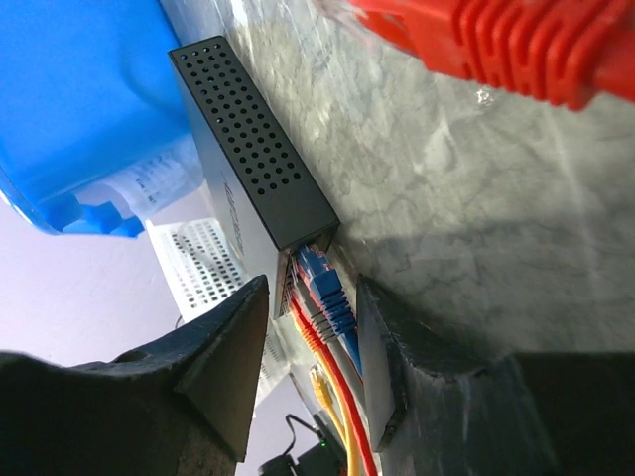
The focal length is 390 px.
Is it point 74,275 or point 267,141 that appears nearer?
point 267,141

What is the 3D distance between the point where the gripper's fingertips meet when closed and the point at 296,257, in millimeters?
12

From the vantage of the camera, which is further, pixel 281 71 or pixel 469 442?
pixel 281 71

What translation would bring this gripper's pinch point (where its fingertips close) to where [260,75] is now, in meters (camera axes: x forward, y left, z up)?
(0.000, 0.020, 0.080)

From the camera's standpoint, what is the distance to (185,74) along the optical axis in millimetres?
159

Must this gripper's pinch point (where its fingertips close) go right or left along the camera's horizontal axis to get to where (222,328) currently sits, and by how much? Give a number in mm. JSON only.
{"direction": "left", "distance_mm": 19}

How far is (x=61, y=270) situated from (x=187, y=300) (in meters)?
0.470

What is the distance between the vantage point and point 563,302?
66mm

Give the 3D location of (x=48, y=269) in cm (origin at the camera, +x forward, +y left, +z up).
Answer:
(79.3, 57.0, -6.8)

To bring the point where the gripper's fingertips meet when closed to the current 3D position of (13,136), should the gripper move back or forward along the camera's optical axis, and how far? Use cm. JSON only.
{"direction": "forward", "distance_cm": 5.7}

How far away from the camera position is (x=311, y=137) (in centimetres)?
13.3

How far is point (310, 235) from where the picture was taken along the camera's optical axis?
14.1 cm

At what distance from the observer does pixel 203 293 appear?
52.3cm

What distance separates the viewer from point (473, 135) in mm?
67

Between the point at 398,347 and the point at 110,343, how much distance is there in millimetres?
903

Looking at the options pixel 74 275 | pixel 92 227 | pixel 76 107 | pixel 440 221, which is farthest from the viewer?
pixel 74 275

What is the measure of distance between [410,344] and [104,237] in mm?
889

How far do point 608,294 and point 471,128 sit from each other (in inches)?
1.31

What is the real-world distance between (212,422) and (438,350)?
1.92 inches

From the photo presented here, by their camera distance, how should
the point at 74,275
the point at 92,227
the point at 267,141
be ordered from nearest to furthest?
1. the point at 267,141
2. the point at 92,227
3. the point at 74,275

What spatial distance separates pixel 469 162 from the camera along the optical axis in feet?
0.232

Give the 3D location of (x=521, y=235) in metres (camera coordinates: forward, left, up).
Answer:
(0.068, -0.034, 0.000)

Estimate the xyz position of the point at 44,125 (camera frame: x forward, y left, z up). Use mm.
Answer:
(215, 157, 62)

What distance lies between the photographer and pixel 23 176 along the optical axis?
0.684ft

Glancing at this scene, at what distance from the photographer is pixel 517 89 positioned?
52 millimetres

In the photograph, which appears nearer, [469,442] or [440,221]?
[469,442]

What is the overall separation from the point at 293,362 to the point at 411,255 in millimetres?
628
